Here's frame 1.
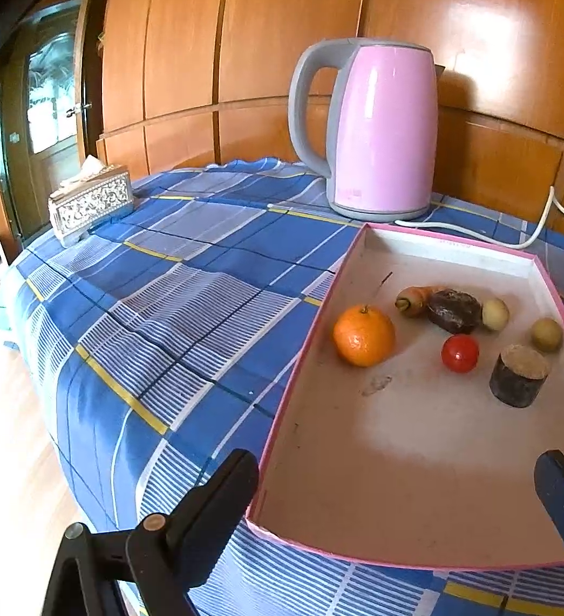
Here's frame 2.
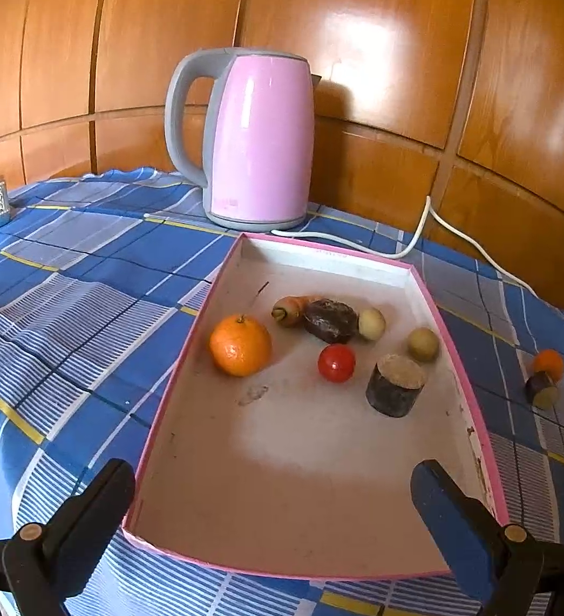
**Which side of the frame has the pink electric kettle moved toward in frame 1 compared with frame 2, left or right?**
right

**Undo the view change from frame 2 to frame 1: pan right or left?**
right

